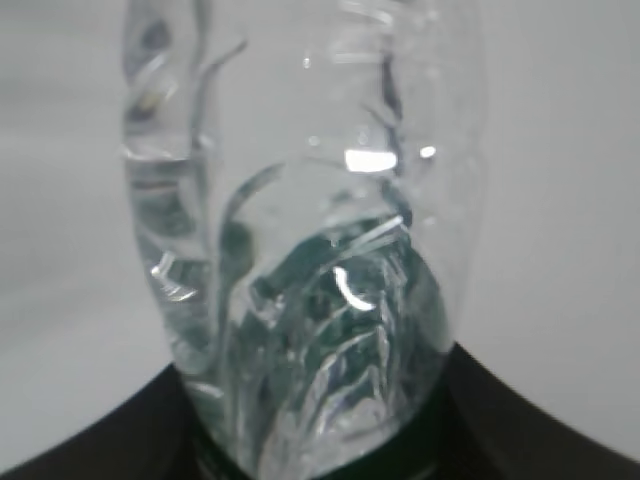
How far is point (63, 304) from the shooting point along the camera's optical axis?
0.281 meters

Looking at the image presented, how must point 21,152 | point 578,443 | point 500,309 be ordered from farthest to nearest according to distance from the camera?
point 500,309
point 21,152
point 578,443

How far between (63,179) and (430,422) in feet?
0.839

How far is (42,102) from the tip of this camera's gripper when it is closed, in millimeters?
222

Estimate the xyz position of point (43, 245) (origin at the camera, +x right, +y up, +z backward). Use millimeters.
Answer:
(-151, -13, -268)

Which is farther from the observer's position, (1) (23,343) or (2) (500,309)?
(2) (500,309)

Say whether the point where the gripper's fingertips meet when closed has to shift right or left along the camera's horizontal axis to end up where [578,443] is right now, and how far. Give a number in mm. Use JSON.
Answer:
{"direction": "right", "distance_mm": 35}

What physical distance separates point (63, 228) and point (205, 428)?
0.770 ft

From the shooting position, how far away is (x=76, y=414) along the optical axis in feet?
0.968

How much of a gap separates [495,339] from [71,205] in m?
0.298

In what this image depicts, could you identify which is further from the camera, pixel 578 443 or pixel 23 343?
pixel 23 343

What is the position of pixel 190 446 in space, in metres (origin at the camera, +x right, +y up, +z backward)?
(-0.019, -0.033, -0.072)

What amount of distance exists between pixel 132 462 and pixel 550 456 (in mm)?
52

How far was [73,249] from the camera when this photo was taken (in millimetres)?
284

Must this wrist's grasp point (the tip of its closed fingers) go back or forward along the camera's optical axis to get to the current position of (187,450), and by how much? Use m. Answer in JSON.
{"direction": "back", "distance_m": 0.051}

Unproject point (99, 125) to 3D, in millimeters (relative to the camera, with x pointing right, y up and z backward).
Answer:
(-132, 57, -293)

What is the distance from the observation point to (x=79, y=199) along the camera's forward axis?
285mm

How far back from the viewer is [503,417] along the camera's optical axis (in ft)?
0.238

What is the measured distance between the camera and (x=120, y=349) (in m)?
0.319

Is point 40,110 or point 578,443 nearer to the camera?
point 578,443

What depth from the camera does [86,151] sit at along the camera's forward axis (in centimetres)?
28.7

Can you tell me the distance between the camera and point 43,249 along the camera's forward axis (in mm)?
268

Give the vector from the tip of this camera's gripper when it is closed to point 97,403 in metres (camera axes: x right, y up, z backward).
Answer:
(-0.138, -0.087, -0.186)

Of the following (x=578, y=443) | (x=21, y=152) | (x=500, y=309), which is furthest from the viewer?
(x=500, y=309)

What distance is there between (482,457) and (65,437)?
300 mm

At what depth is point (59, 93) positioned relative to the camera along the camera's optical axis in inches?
10.63

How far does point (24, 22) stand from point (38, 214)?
98 mm
